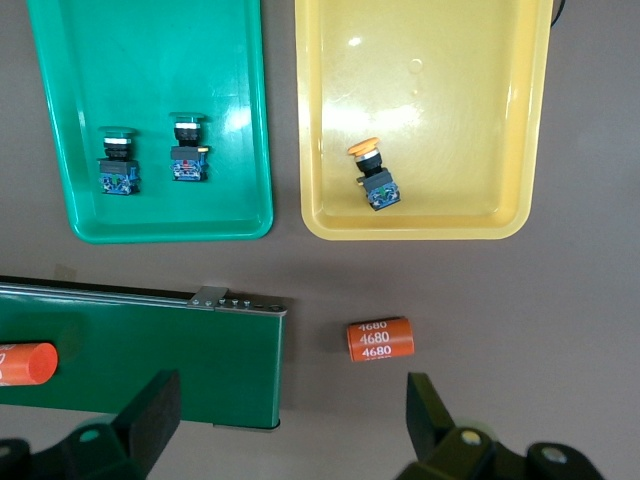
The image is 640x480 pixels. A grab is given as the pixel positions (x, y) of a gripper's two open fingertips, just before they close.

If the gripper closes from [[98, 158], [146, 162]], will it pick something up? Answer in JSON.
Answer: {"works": true}

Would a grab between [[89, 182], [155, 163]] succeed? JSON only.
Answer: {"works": true}

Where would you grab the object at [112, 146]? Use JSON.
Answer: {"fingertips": [[123, 197], [127, 123]]}

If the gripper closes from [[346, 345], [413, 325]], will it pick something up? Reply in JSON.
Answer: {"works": true}

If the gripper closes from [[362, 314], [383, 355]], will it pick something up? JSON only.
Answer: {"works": true}

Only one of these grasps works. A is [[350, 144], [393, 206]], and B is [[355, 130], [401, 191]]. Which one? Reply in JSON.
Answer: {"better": "A", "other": "slips"}

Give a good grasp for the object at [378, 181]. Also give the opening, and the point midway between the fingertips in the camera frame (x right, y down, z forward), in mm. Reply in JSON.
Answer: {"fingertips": [[349, 185], [394, 164]], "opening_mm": 58, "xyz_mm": [59, -79, 459]}

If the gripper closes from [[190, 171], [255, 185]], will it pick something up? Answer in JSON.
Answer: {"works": false, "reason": "finger_hits_object"}

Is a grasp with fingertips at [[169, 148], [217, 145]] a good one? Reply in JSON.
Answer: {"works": true}

